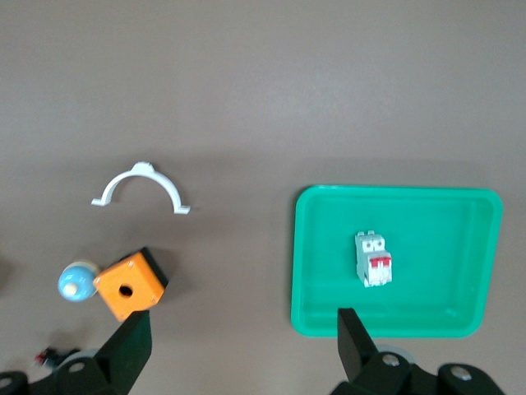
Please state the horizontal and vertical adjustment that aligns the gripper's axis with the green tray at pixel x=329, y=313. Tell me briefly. Move 5.1 inches to the right and 7.4 inches down.
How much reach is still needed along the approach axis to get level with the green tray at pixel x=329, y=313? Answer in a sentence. The fingertips would draw even with the green tray at pixel x=329, y=313 after a forward move of 15.0 inches.
